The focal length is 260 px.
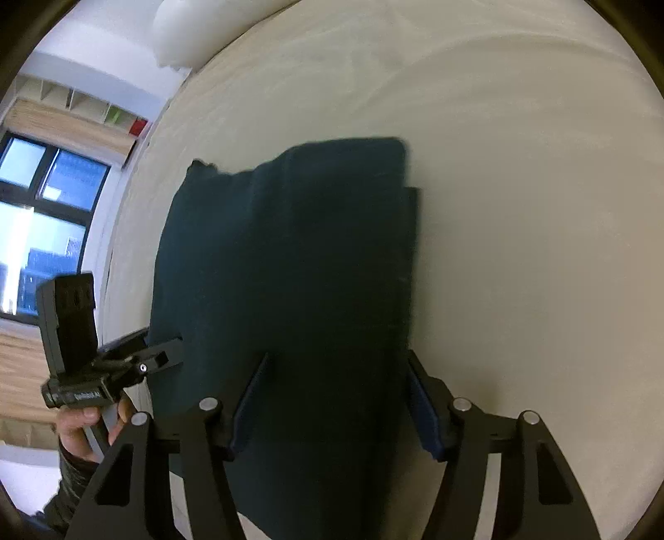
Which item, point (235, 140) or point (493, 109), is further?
point (235, 140)

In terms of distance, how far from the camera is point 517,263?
84 mm

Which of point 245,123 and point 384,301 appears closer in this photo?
point 384,301

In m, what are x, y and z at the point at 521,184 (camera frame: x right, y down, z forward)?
(0.083, -0.046, 0.085)

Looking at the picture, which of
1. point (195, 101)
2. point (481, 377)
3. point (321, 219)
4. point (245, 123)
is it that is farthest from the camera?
point (195, 101)

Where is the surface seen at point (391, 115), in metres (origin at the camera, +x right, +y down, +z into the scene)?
(0.034, -0.106, 0.129)

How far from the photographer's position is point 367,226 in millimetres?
114

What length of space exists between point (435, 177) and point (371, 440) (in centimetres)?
12.4

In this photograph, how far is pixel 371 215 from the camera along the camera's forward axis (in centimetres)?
11.4

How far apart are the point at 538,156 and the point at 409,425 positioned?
0.138 metres

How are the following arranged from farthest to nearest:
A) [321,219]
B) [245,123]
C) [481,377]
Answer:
[245,123]
[321,219]
[481,377]

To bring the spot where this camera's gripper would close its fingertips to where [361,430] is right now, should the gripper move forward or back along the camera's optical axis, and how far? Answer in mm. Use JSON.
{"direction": "back", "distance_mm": 32}

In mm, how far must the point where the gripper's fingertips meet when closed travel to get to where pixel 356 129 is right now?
139

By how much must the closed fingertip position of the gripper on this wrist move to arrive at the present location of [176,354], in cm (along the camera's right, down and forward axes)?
(-12.5, 1.6, 3.6)

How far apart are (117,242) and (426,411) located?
0.821 m

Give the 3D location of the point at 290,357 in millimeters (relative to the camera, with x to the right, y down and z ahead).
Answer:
(-21, 33, 115)

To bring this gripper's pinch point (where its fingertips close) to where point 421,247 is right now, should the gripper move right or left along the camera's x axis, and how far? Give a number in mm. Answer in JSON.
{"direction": "right", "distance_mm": 37}

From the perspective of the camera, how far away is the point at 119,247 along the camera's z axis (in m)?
0.497

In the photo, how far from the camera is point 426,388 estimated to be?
0.082m

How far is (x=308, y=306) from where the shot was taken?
11.7 cm

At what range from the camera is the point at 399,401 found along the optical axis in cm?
9.7

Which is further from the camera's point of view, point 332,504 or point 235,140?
point 235,140

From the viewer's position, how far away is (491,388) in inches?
3.22

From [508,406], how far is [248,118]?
12.88 inches

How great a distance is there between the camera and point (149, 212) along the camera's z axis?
0.374 metres

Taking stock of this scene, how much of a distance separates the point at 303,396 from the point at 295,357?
0.019 m

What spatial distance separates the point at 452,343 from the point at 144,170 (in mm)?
833
